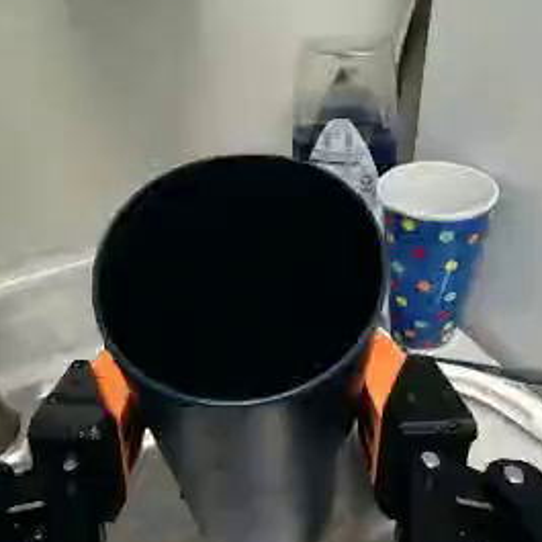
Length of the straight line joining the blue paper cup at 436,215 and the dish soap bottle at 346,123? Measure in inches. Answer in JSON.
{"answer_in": 4.0}
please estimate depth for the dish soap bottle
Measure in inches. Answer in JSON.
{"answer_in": 14.9}
